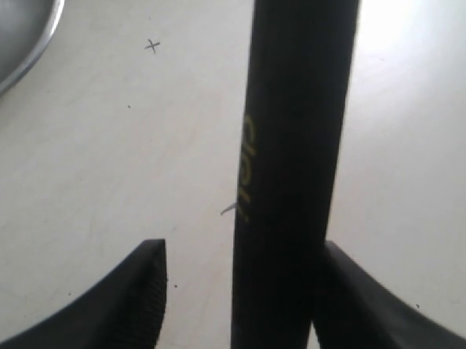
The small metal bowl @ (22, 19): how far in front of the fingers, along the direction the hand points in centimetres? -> 11.2 cm
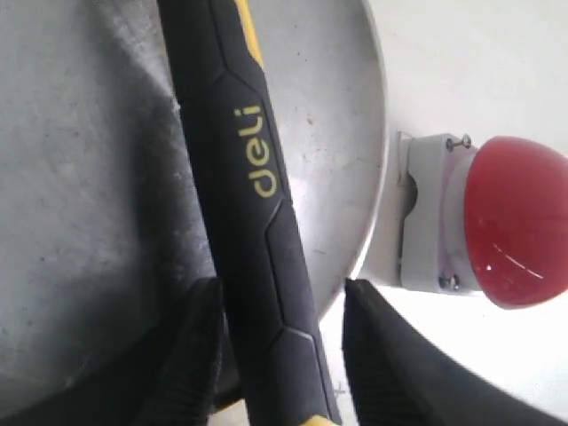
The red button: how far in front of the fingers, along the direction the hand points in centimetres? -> 8.5 cm
